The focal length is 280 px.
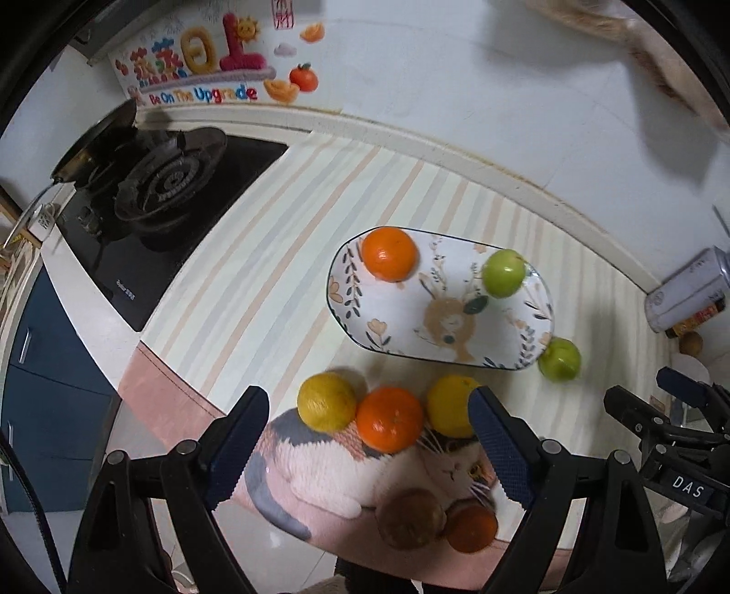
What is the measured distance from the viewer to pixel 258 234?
0.355 metres

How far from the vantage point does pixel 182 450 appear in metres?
0.058

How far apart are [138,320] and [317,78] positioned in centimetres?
47.3

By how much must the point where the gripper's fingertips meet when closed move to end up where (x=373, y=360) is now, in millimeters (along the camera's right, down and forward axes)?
(7, 18, 168)

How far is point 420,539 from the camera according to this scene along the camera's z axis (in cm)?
18.1

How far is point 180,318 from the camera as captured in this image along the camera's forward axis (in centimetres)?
30.7

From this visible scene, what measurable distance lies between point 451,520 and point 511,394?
0.516ft

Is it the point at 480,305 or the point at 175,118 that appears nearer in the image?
the point at 480,305

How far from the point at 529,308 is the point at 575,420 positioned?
0.541 ft

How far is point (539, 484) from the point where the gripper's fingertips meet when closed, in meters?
0.091

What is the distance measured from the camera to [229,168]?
0.407 metres

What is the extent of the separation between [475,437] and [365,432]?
5.01 inches

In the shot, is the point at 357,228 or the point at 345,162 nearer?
the point at 357,228

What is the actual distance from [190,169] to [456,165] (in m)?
0.457

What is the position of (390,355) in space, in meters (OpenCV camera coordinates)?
(0.023, 0.044, 0.272)

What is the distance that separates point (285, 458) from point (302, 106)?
0.562 m

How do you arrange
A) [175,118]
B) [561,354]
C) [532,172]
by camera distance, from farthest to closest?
[175,118] → [532,172] → [561,354]

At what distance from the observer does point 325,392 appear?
234 mm

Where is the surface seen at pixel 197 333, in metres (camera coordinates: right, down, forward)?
(-0.210, 0.029, 0.301)

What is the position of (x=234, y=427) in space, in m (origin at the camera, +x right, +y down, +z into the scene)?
(-0.040, 0.035, 0.073)

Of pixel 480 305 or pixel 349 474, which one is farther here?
pixel 480 305

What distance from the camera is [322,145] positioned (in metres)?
0.429

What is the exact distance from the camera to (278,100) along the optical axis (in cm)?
41.4

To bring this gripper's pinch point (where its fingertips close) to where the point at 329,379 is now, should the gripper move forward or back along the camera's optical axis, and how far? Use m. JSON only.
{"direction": "forward", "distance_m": 0.112}

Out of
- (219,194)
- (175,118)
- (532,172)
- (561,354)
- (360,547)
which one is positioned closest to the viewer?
(360,547)

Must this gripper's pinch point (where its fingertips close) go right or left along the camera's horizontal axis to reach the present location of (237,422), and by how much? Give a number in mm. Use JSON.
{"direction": "left", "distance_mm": 40}

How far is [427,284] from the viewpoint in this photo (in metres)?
0.325
